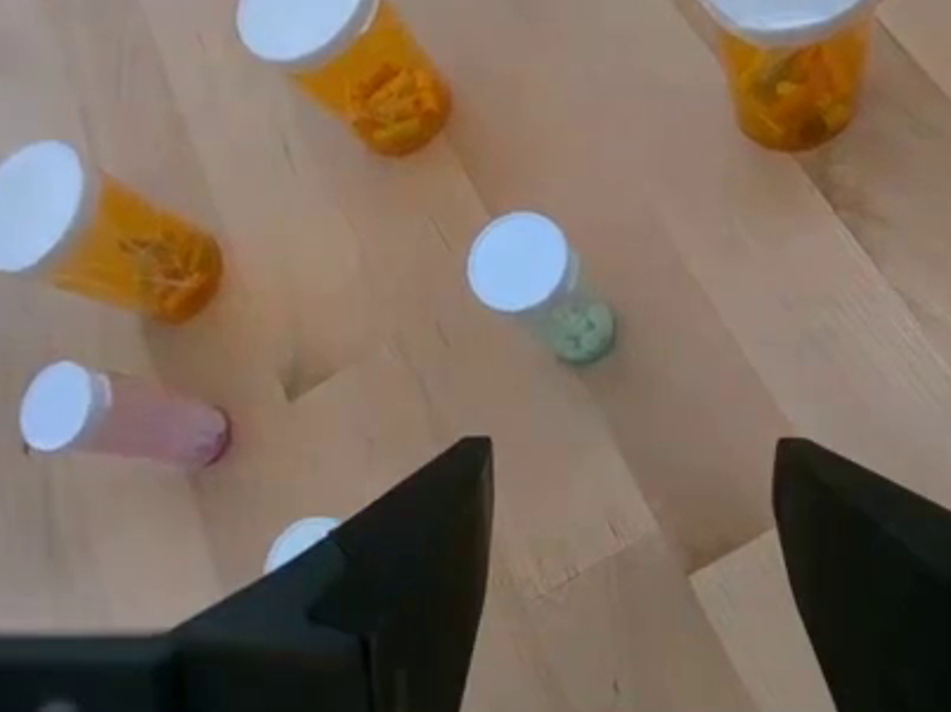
Q: Switching this landscape shot to portrait by rotating it 90 degrees to the right, is the round white cap @ x=65, y=400 above or below the bottle @ x=528, y=282?
A: Above
Q: From the camera's own point of view, is the round white cap @ x=65, y=400 toward its right or left?
A: Left
Q: If you crop this photo from the top edge downward, is the round white cap @ x=65, y=400 the last of the two to be cut away, compared with the bottle @ x=528, y=282?
A: Yes
